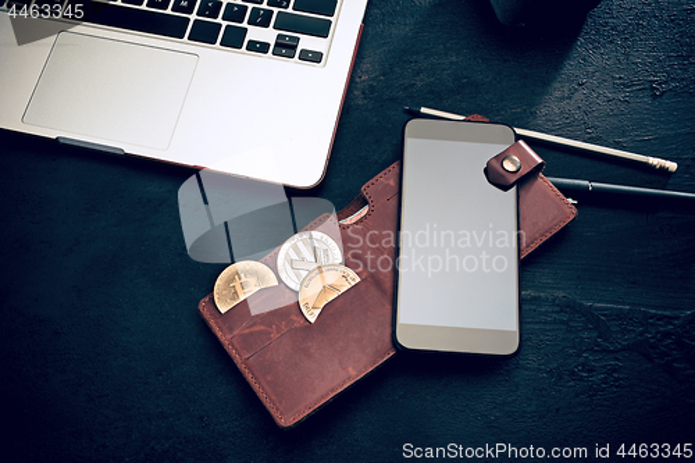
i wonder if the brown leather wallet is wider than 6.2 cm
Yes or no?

yes

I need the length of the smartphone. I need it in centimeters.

Somewhere around 15.0 cm.

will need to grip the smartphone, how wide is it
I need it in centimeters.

About 7.7 cm across.

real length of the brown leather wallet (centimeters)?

Looks like 23.0 cm.

